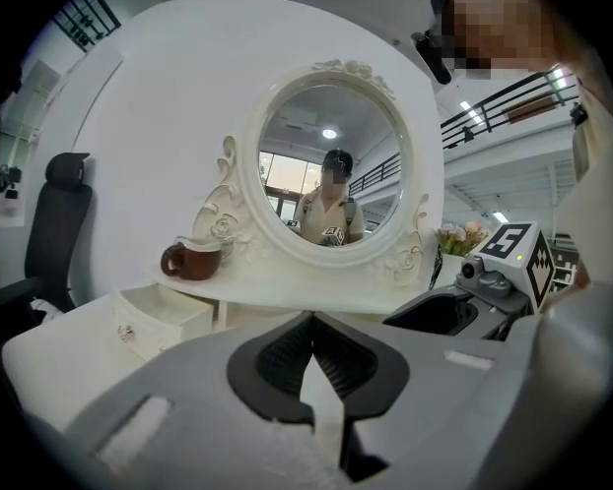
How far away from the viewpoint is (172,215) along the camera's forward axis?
313 mm

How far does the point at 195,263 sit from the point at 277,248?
17.6 centimetres

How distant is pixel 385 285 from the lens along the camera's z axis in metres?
0.403

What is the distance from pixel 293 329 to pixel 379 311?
0.883 feet

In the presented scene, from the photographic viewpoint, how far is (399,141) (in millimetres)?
391

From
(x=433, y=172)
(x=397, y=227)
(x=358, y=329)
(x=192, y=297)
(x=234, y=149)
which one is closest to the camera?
(x=358, y=329)

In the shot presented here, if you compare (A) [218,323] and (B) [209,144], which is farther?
(B) [209,144]

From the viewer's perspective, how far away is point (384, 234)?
14.86 inches

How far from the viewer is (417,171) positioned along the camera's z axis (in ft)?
1.230

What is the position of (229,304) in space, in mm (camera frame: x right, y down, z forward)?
(-148, 115, 258)

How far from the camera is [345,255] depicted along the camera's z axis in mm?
364

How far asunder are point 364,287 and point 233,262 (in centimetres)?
35.1

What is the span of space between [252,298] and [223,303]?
6.6 cm

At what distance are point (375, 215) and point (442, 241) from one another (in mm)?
251

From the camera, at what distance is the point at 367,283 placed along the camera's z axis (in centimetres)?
39.5

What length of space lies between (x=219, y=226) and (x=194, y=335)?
0.225 metres

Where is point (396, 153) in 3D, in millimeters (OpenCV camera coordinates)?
(307, -313, 407)

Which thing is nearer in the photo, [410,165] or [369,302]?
[369,302]

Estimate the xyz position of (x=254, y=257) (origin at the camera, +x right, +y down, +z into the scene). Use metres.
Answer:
(-0.125, 0.030, 0.350)

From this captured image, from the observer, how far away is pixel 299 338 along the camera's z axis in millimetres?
83

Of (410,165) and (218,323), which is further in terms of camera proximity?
(410,165)

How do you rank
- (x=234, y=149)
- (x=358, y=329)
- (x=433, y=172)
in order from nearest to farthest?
(x=358, y=329), (x=234, y=149), (x=433, y=172)

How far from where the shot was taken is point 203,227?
12.22 inches
